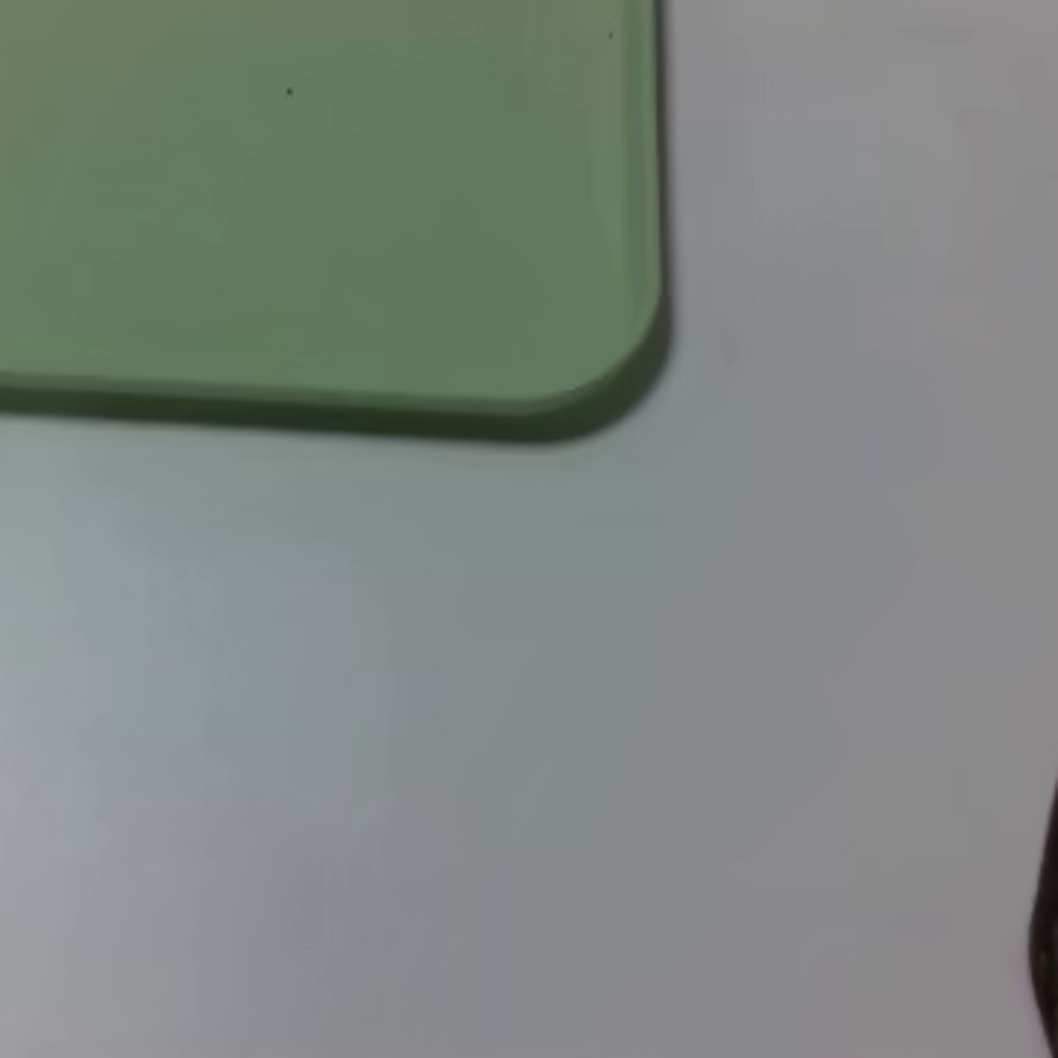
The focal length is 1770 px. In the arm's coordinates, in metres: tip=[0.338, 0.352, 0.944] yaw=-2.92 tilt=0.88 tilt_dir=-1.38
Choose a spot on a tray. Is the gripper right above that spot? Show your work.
Tray: at (121, 71)
Spot straight below the gripper: below the image
Gap right in the image ≈ -0.038 m
Gap up in the image ≈ 0.238 m
Image right, in the arm's axes = (cos(yaw), sin(yaw)) = (cos(-2.92), sin(-2.92)) = (-0.976, -0.220)
Image up, in the arm's axes = (-sin(yaw), cos(yaw)) = (0.220, -0.976)
Move = gap right × image right + gap up × image up = -0.038 × (-0.976, -0.220) + 0.238 × (0.220, -0.976) = (0.089, -0.224) m
Target = tip + move = (0.338, 0.352) + (0.089, -0.224) = (0.427, 0.128) m
Length of the move = √(0.089² + (-0.224)²) = 0.241 m
Lined up (within 0.02 m)? 0.241 ≥ 0.02, so no
